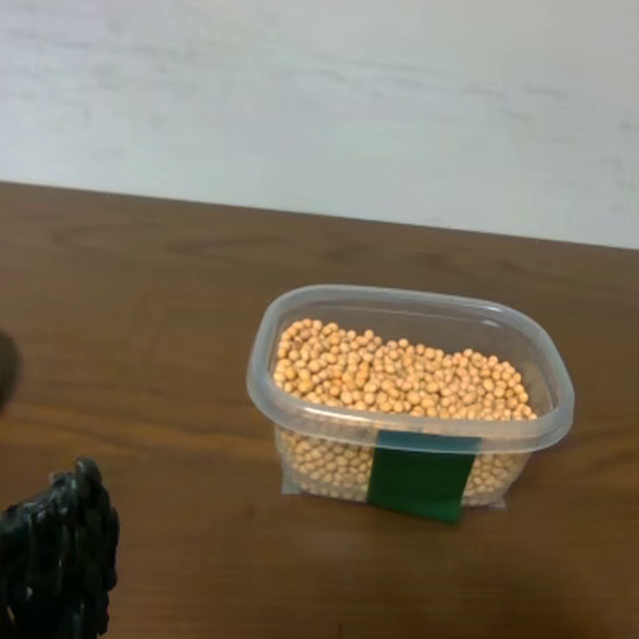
### How much do the fingers need to go left or right to get in line with the green label at (423, 478)?
1.5 centimeters right.

### how far forward along the gripper's axis is the green label at (423, 478) relative to the finger tips
Roughly 14.5 centimeters.

